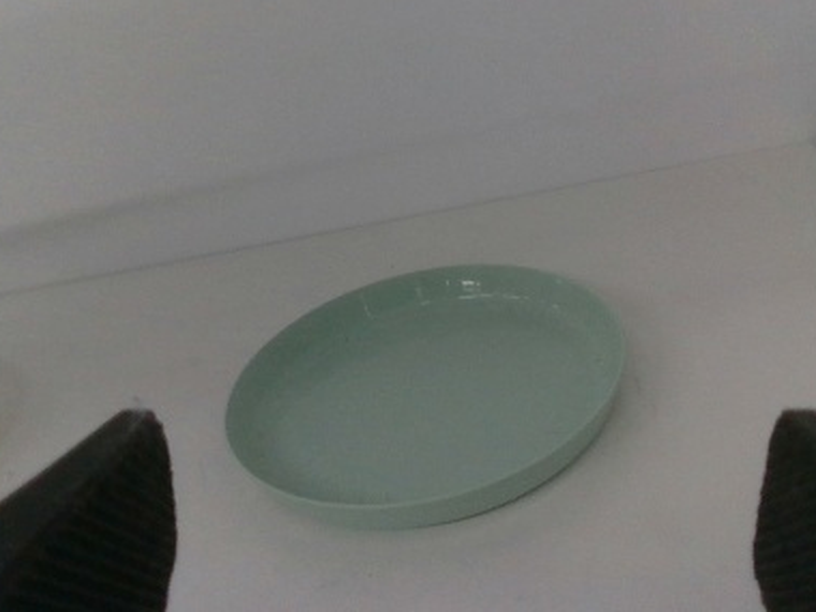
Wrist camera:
The mint green bowl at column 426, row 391 sits 340 millimetres from the gripper's fingertips.
